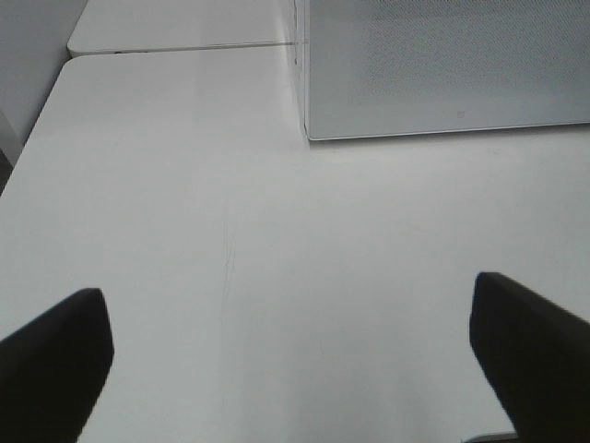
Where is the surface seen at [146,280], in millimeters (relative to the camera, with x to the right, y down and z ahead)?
(-141, 75, 438)

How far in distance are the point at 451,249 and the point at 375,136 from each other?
0.17m

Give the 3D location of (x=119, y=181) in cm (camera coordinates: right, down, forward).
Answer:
(-20.1, -2.3, 52.7)

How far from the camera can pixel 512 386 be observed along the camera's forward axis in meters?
0.10

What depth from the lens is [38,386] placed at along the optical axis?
0.293 feet

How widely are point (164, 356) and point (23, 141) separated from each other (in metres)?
0.37

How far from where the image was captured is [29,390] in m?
0.09

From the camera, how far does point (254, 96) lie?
0.63 metres

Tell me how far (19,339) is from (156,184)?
445 millimetres

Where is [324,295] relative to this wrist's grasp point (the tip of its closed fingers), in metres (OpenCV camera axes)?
(0.028, 0.055, 0.299)

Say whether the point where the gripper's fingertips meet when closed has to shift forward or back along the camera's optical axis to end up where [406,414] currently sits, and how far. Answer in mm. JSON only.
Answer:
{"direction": "forward", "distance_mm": 229}

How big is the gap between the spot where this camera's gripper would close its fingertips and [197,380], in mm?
287

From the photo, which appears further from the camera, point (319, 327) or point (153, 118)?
point (153, 118)

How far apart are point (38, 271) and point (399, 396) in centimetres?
35.4

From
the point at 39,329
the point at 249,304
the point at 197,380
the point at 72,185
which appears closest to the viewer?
the point at 39,329

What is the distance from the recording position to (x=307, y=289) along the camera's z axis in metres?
0.42

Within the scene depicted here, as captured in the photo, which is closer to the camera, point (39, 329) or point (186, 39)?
point (39, 329)

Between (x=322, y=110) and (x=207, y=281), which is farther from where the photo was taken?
(x=322, y=110)

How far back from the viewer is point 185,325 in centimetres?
40.5

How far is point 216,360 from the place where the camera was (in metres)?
0.38

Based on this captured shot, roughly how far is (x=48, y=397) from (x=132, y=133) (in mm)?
529

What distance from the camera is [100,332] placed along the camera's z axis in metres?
0.12

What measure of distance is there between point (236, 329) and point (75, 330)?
0.31 metres

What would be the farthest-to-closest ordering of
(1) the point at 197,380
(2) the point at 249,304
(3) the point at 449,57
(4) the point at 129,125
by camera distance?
(4) the point at 129,125
(3) the point at 449,57
(2) the point at 249,304
(1) the point at 197,380

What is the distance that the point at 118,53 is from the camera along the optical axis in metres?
0.71

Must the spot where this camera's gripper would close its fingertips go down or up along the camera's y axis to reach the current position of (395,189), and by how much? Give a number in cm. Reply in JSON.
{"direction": "up", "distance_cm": 4.5}

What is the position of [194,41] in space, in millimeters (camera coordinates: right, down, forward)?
(-156, -253, 726)
